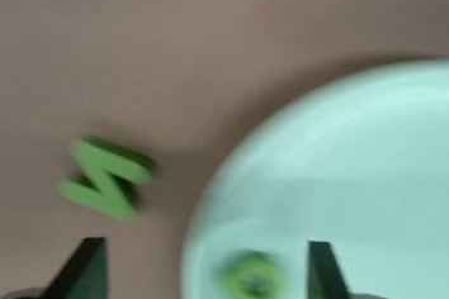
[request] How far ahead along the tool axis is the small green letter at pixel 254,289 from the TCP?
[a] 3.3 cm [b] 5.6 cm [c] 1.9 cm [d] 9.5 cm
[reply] b
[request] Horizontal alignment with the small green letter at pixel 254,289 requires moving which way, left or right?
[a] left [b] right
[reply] b
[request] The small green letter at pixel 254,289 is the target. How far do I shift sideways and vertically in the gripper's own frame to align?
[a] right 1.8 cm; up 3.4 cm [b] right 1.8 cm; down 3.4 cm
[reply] b
